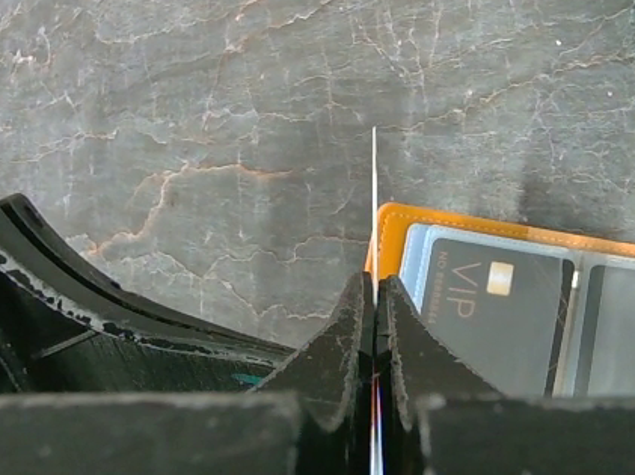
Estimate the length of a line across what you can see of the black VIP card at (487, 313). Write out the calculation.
Actual size: about 5.0 cm
Edges: (422, 303), (563, 325)
Apparent size = sqrt((563 - 422)^2 + (325 - 303)^2) = 143 px
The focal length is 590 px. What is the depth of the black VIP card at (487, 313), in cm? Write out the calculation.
Depth = focal length * actual size / apparent size = 590 * 5.0 / 143 = 20.6 cm
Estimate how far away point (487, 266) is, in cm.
20.9
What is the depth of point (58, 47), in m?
0.36
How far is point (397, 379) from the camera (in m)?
0.09
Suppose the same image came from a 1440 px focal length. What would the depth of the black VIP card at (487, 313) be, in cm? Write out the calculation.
Depth = focal length * actual size / apparent size = 1440 * 5.0 / 143 = 50.3 cm
